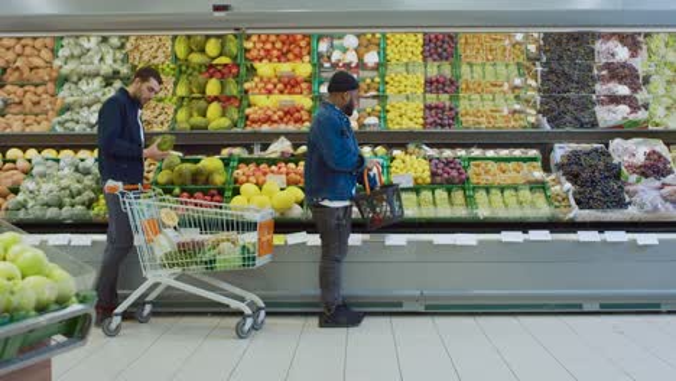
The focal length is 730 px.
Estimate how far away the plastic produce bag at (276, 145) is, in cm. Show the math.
Opposite edges: (263, 152), (293, 148)
Actual span ≈ 23.4 cm
Span in the image = √((293 − 263)² + (152 − 148)²) = 30 px
Distance from the camera = focal length × actual span / span in the image = 730 × 23.4 / 30 = 569.4 cm
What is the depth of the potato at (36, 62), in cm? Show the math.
Opposite edges: (28, 64), (49, 64)
Actual span ≈ 16.9 cm
Span in the image = 49 − 28 = 21 px
Distance from the camera = focal length × actual span / span in the image = 730 × 16.9 / 21 = 587.5 cm
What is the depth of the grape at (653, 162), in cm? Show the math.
Opposite edges: (631, 171), (673, 171)
Actual span ≈ 31.9 cm
Span in the image = 673 − 631 = 42 px
Distance from the camera = focal length × actual span / span in the image = 730 × 31.9 / 42 = 554.5 cm
